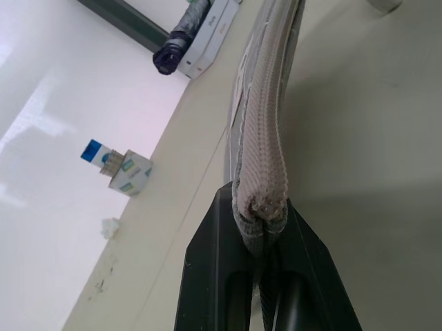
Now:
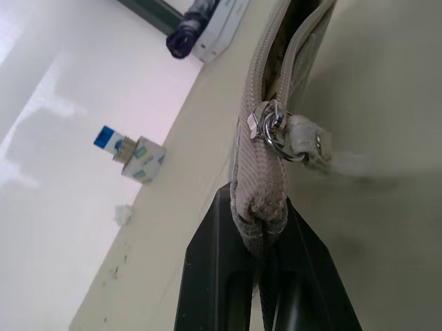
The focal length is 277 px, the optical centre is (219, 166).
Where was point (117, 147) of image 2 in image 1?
[104, 160]
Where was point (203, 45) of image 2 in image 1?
[188, 62]
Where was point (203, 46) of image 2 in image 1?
[188, 63]
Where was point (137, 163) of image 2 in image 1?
[124, 175]
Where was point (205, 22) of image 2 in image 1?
[190, 40]
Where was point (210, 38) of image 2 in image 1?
[195, 55]
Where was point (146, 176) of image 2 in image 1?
[133, 189]
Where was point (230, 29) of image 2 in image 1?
[214, 46]
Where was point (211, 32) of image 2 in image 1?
[196, 50]
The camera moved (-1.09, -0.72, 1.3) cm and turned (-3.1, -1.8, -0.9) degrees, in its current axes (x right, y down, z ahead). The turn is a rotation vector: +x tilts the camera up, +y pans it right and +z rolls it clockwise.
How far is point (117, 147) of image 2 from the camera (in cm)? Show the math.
Same point in image 1: (104, 160)
Lens distortion: small
Corrected for the turn = (104, 160) rotated by (3.1, 1.8, 0.9) degrees = (114, 143)
Parallax in y = 143 - 147 = -4 px, too small to triangulate
Depth by eye ≈ 54.9 cm
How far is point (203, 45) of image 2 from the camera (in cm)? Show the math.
Same point in image 1: (188, 62)
Lens distortion: small
Corrected for the turn = (188, 62) rotated by (3.1, 1.8, 0.9) degrees = (198, 44)
Parallax in x = 198 - 203 = -5 px, too small to triangulate
Depth by eye ≈ 56.2 cm
